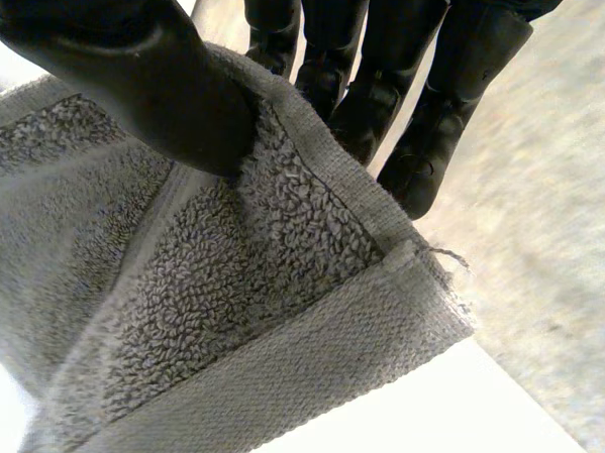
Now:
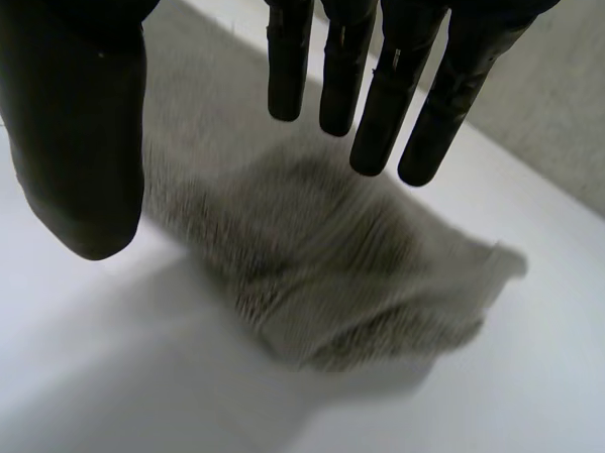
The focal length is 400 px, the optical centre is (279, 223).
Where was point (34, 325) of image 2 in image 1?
out of view
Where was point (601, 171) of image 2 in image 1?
[513, 344]
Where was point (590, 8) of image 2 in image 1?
[500, 224]
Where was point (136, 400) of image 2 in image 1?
out of view
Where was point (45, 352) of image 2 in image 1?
out of view
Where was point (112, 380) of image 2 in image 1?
out of view
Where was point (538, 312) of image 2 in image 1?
out of view
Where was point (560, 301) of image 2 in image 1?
out of view
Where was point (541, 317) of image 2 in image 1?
out of view
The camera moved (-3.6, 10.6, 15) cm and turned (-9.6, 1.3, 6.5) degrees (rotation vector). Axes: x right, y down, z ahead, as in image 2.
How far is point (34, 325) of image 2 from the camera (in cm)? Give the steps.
Same point in image 1: out of view, so can't triangulate
Depth by eye ~ 13.2 cm
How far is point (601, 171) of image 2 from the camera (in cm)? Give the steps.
Same point in image 1: (513, 344)
Lens distortion: small
Corrected for the turn = (513, 344) rotated by (9.6, -1.3, -6.5) degrees = (502, 248)
Shift in x = 502 - 601 = -99 px
Pixels from centre = 502 - 279 = 223 px
Depth = (focal length * move right - pixels from centre * move ahead) / shift = (400 * (-3.6) - 223 * 15) / (-99) = (-1440 - 3345) / (-99) = -4785 / (-99) = 48.3 cm
